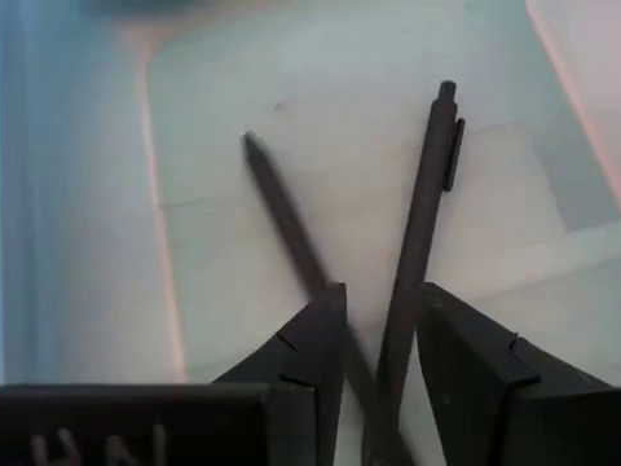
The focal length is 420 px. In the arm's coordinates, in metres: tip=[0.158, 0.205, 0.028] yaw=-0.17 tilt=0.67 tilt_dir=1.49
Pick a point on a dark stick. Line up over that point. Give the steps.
Dark stick: at (315, 280)
Going straight down, the gripper lands at: (379, 326)
Gap right in the image ≈ -0.023 m
Gap up in the image ≈ 0.016 m
Image right, in the arm's axes = (cos(yaw), sin(yaw)) = (cos(-0.17), sin(-0.17)) = (0.986, -0.169)
Image up, in the arm's axes = (-sin(yaw), cos(yaw)) = (0.169, 0.986)
Move = gap right · image right + gap up · image up = -0.023 · (0.986, -0.169) + 0.016 · (0.169, 0.986) = (-0.020, 0.020) m
Goal = tip + move = (0.158, 0.205) + (-0.020, 0.020) = (0.138, 0.225) m
Distance to move = √((-0.020)² + 0.020²) = 0.028 m
Lined up before the move (within 0.02 m)? 0.028 ≥ 0.02, so no
